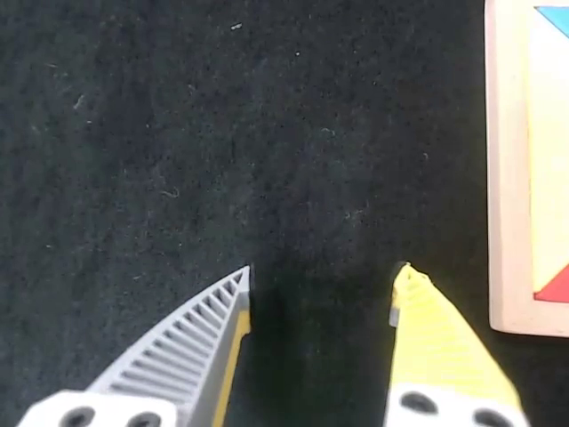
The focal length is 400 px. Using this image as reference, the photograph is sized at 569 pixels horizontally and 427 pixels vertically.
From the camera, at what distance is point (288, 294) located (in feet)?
0.453

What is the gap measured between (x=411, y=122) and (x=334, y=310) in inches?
2.78

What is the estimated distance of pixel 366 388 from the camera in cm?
13.4

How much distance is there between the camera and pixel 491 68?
5.50 inches

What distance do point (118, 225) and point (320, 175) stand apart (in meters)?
0.074

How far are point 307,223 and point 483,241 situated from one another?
5.9cm

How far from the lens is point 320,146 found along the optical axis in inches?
5.63

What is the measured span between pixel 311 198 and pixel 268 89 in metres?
0.043

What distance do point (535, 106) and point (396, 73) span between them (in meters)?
0.047

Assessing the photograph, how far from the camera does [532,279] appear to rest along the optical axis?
0.131 meters

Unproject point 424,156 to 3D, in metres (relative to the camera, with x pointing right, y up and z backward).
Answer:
(0.052, 0.018, -0.141)

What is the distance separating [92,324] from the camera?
0.141 meters

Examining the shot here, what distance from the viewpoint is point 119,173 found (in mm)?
146

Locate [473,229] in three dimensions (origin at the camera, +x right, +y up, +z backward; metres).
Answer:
(0.067, -0.007, -0.137)

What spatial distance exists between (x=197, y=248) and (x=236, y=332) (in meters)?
0.042

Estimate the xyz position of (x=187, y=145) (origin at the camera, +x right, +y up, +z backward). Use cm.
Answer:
(-3.2, 2.3, -14.6)

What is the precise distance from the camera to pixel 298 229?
140 millimetres

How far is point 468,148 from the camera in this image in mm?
140
